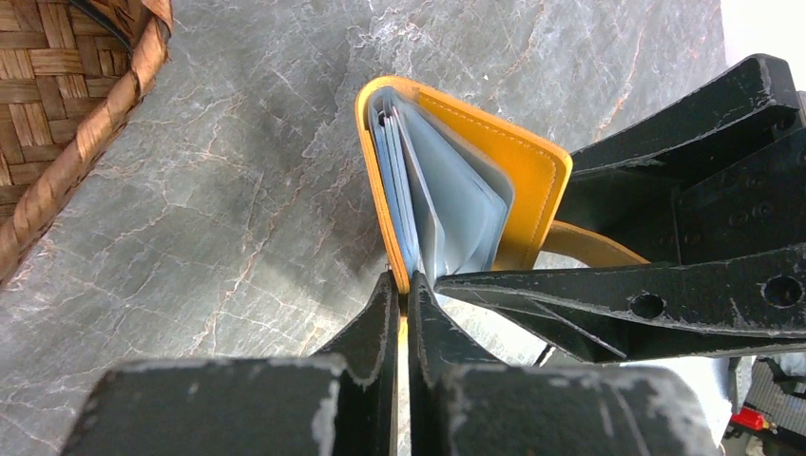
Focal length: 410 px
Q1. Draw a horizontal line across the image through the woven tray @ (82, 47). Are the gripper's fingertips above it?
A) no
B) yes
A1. A) no

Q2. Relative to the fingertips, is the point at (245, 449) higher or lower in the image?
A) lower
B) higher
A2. A) lower

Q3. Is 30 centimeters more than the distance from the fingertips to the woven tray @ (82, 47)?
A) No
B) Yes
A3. B) Yes

